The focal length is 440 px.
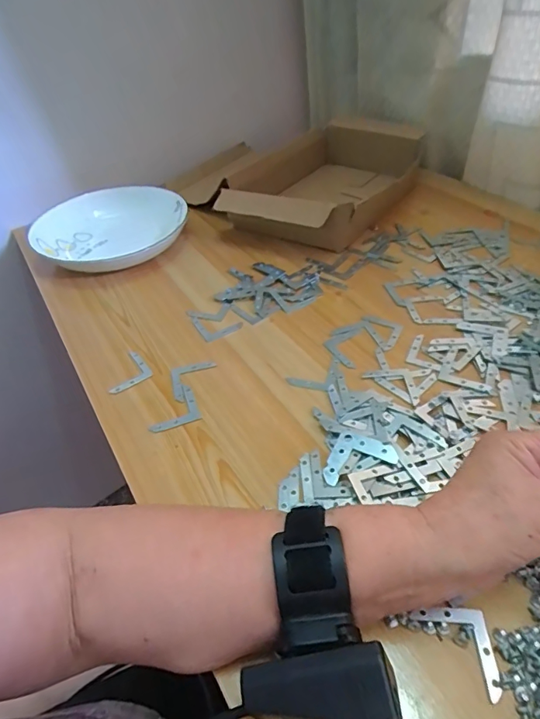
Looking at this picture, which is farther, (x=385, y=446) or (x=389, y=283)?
(x=389, y=283)

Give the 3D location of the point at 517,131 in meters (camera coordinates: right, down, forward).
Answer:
(0.330, -0.305, 0.584)

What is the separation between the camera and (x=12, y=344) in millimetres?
643

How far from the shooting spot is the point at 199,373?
41.3 centimetres

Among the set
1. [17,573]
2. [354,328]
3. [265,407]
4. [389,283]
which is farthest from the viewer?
[389,283]

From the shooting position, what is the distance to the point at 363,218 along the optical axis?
55.9cm

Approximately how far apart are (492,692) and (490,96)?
2.165ft

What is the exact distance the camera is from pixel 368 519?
0.23 m

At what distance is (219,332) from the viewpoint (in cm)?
46.1

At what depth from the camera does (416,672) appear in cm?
23.3

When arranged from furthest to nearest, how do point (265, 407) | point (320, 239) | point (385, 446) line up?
1. point (320, 239)
2. point (265, 407)
3. point (385, 446)

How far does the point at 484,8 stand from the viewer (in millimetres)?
637

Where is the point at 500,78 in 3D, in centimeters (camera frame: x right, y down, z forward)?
(29.8, -36.3, 56.4)

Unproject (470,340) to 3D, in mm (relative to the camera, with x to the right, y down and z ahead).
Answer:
(191, -18, 417)

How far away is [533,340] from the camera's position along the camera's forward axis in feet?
1.34

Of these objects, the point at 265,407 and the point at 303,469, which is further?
the point at 265,407

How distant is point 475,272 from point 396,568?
0.40 meters

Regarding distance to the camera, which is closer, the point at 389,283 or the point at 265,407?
the point at 265,407

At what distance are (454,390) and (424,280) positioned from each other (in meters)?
0.17

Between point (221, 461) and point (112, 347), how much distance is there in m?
0.18

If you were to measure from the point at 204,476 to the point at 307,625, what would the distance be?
5.49 inches

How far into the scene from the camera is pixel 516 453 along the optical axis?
0.23m

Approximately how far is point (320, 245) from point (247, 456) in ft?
1.11
